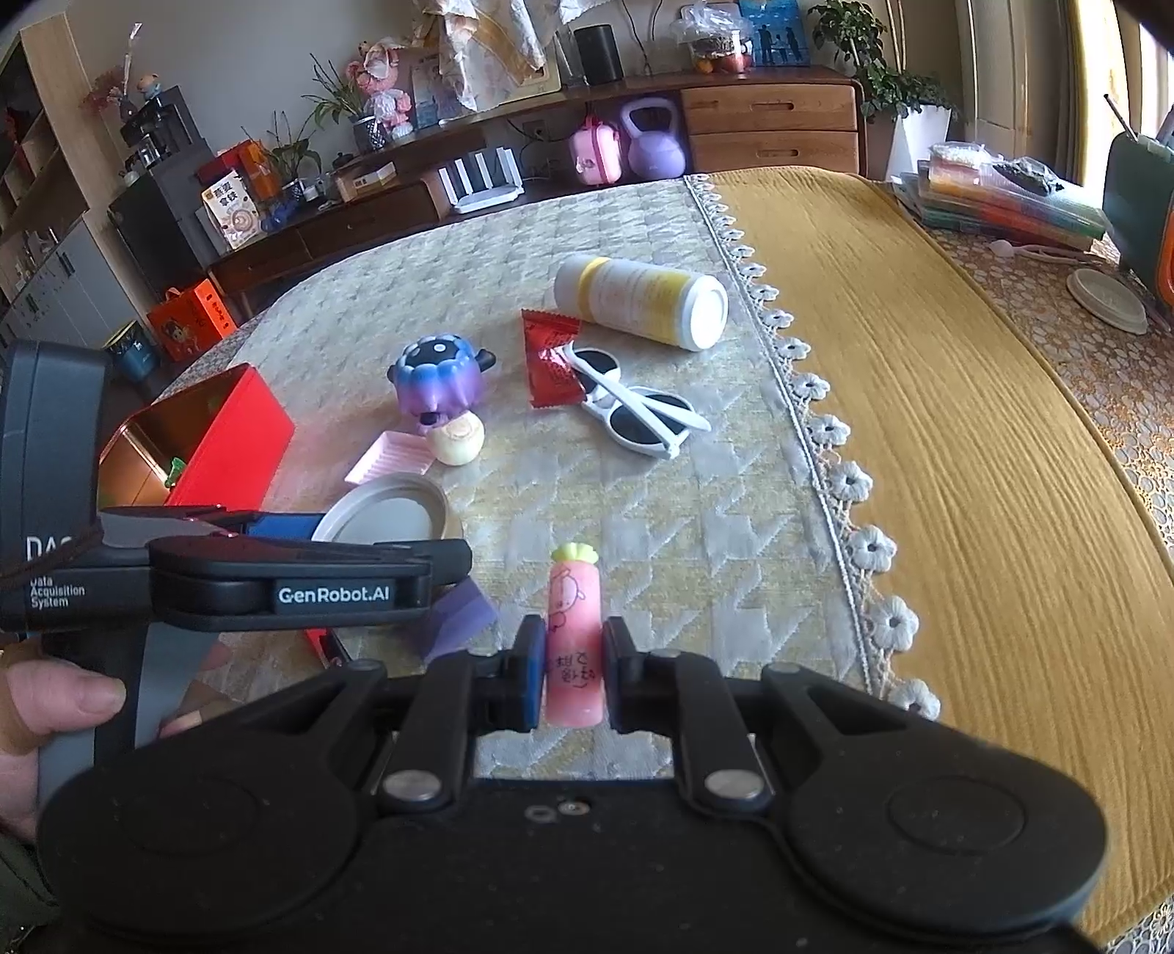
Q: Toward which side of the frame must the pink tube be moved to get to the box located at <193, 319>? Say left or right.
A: Left.
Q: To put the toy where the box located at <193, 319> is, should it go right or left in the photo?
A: Left.
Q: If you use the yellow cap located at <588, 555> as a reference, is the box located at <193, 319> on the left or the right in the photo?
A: Left.
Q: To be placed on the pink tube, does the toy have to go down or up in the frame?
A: Down.
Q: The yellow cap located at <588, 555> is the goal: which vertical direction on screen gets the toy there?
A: Down.
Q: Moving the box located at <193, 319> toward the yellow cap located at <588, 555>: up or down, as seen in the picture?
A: Down.
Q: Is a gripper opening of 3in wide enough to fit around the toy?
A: Yes.
